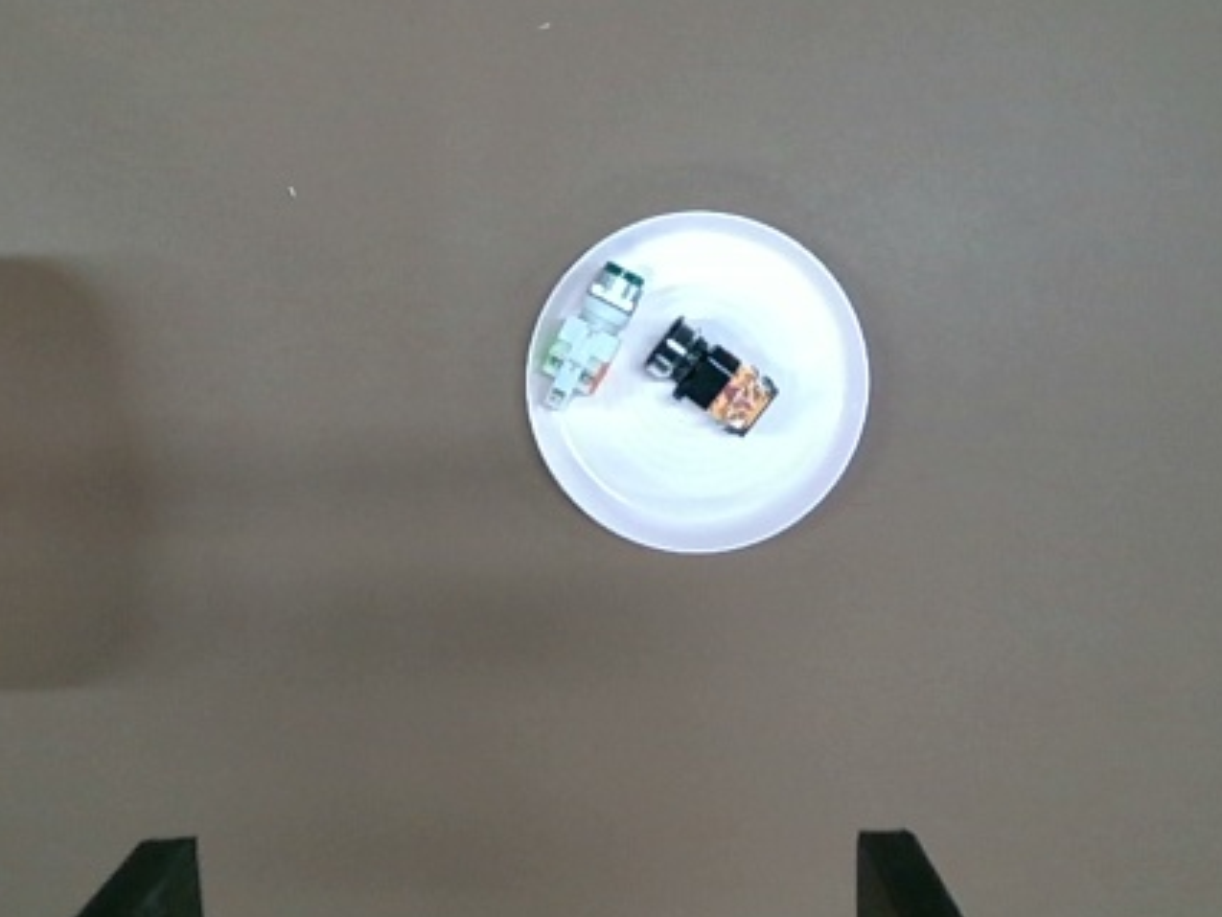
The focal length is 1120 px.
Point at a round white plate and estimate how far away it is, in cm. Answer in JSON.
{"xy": [642, 461], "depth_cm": 62.3}
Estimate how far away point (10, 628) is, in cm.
66.7
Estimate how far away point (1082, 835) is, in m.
0.628
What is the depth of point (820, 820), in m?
0.639
